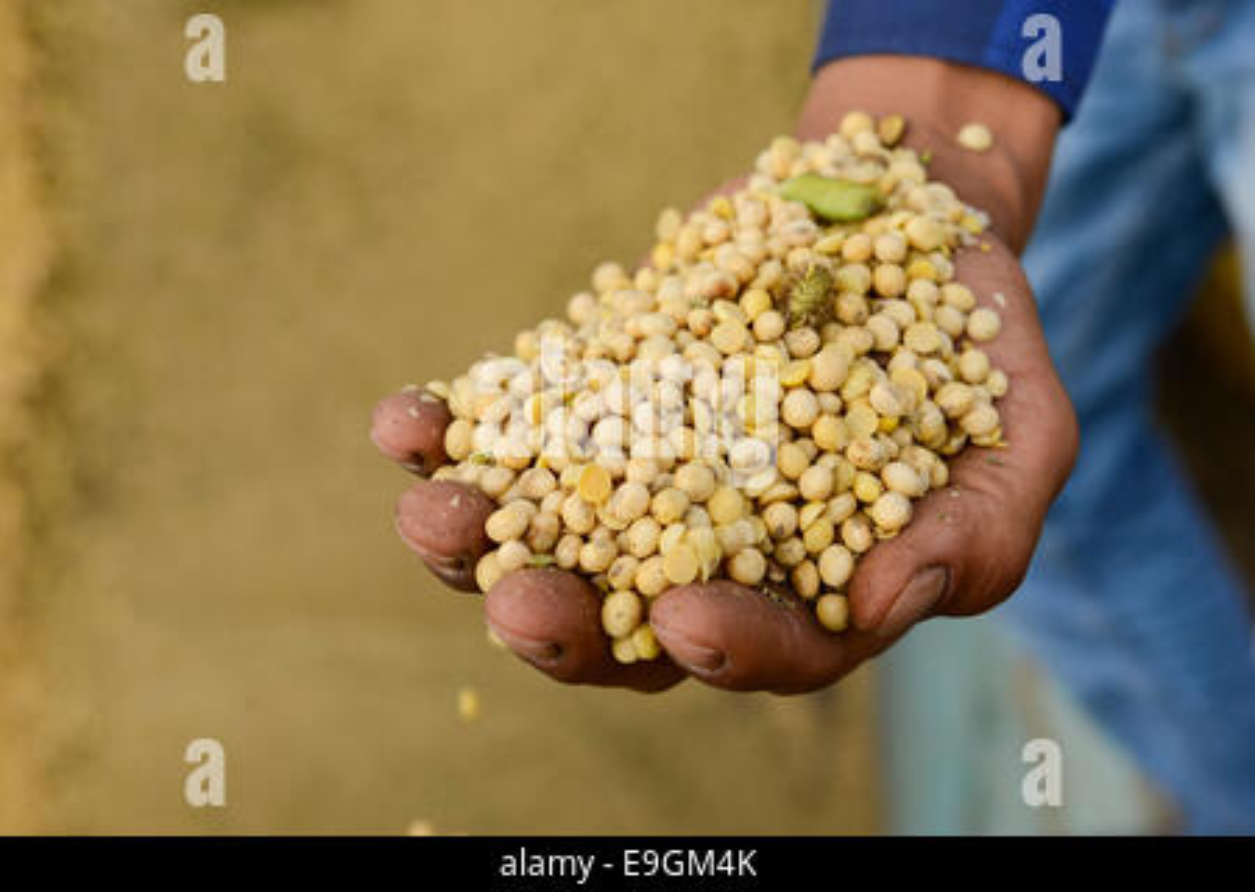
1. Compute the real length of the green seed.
Roughly 2.4 centimetres.
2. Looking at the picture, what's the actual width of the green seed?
Roughly 1.0 centimetres.
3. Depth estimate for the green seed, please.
Roughly 44.0 centimetres.
